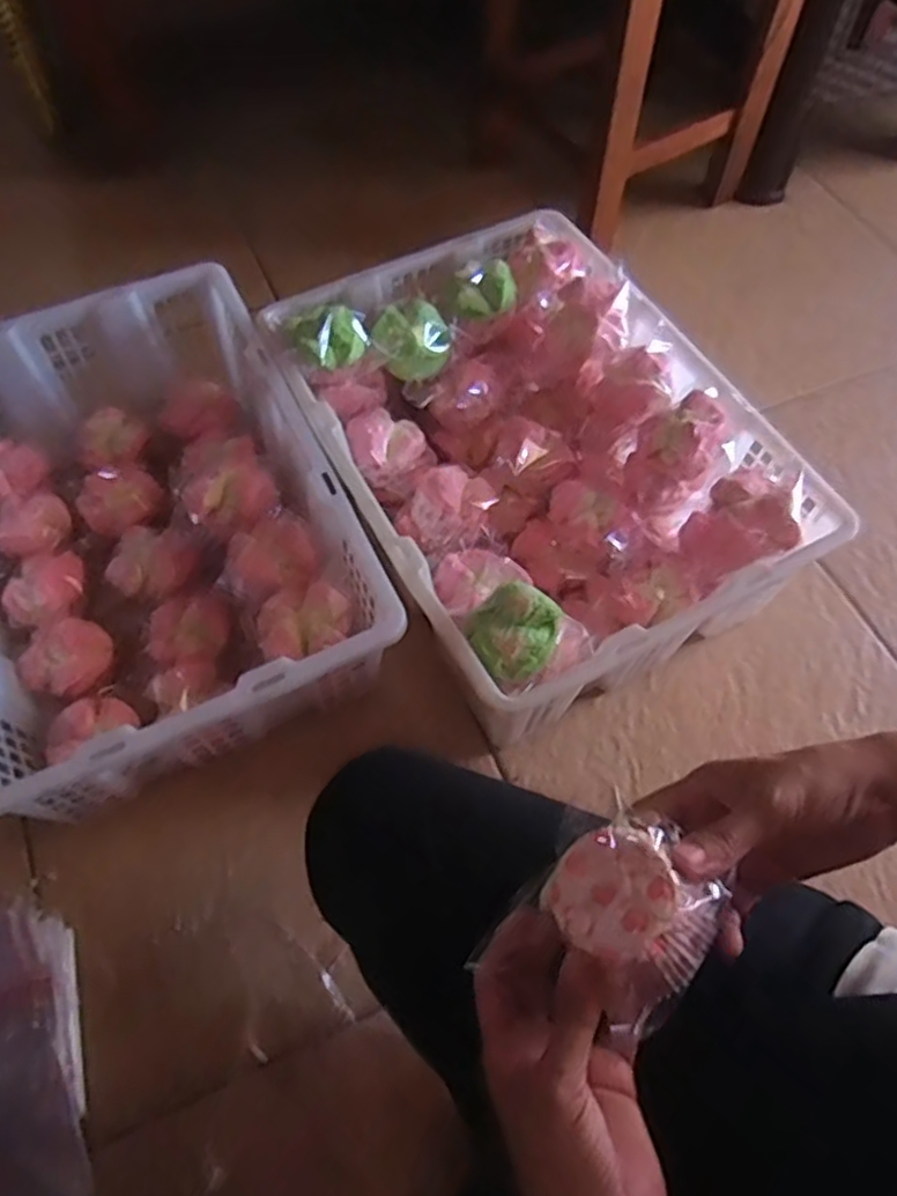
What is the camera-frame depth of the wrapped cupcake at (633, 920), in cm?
34.6
